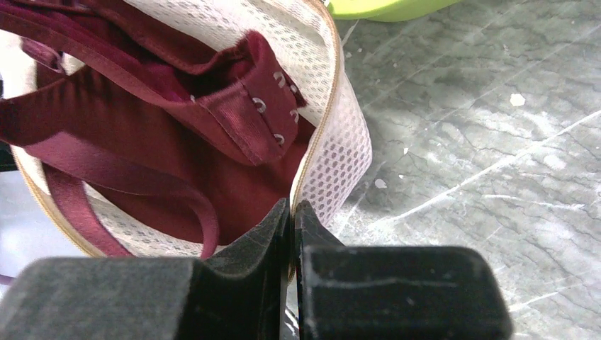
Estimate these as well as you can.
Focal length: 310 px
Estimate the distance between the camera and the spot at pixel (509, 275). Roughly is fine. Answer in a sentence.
I'd say 180 millimetres.
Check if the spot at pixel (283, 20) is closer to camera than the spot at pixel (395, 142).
Yes
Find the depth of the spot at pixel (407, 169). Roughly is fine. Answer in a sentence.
I'd say 207 millimetres.
